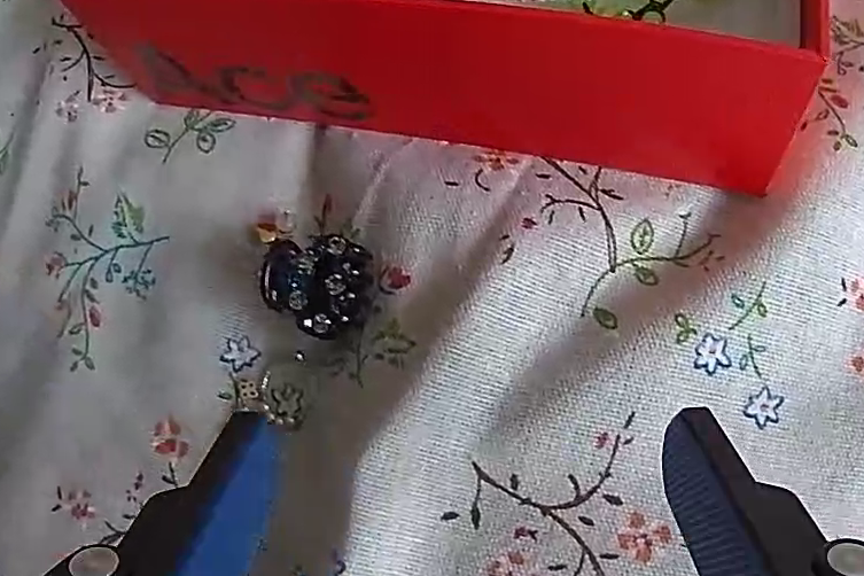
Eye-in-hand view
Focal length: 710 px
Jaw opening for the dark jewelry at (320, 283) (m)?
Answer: It measures about 0.027 m.
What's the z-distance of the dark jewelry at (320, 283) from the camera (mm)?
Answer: Estimated at 158 mm.
